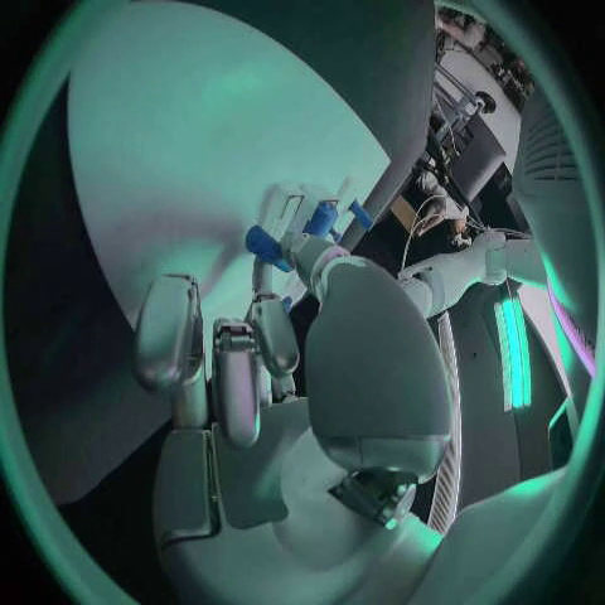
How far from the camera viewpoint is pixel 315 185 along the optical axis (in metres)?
0.143

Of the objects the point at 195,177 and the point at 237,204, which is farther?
the point at 237,204

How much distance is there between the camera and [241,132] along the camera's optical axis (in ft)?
0.210

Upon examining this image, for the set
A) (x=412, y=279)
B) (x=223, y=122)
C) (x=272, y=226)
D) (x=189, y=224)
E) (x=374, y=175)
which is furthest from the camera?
(x=412, y=279)

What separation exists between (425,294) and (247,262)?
14.41 inches

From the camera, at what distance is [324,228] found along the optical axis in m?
0.147

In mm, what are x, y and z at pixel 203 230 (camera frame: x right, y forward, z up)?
(-56, 88, 34)

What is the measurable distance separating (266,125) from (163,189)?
57mm

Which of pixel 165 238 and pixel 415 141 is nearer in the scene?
pixel 165 238

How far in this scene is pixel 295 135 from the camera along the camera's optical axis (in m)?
0.087

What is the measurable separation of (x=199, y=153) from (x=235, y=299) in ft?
0.429

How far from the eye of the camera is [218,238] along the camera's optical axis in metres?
0.102

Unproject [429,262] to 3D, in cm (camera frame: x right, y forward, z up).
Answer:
(32.1, 33.7, 7.7)

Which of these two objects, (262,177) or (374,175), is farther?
(374,175)

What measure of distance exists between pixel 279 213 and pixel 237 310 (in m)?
0.118

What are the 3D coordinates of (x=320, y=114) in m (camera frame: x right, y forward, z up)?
(0.015, 0.086, 0.100)

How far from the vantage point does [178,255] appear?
0.275ft

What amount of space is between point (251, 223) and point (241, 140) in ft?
0.176

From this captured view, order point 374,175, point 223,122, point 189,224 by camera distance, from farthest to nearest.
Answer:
point 374,175 → point 189,224 → point 223,122

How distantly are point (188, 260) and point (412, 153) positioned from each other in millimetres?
549

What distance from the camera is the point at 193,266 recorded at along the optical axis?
0.100 metres

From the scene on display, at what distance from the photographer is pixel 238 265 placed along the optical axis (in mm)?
140

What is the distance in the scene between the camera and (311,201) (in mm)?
127
